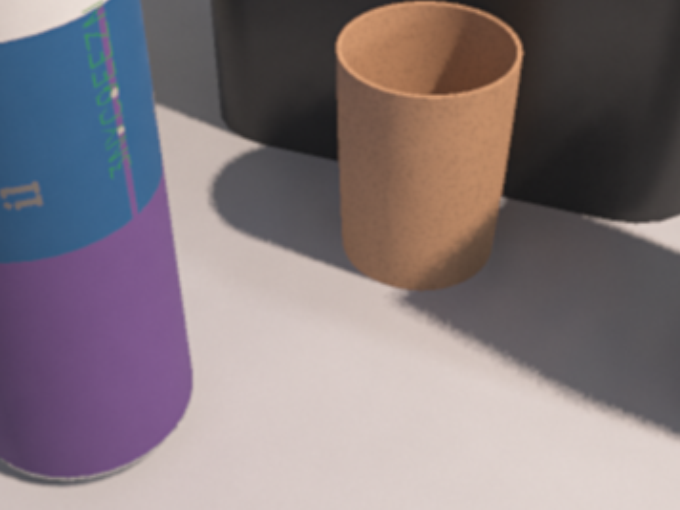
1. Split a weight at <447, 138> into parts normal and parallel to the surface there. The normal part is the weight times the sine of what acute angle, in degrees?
1
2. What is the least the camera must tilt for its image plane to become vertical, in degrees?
42
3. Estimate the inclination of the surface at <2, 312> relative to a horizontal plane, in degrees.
90
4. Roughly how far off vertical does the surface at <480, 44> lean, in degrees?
1
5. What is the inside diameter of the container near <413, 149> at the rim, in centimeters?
4
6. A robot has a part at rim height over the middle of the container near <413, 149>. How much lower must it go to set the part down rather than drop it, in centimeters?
6
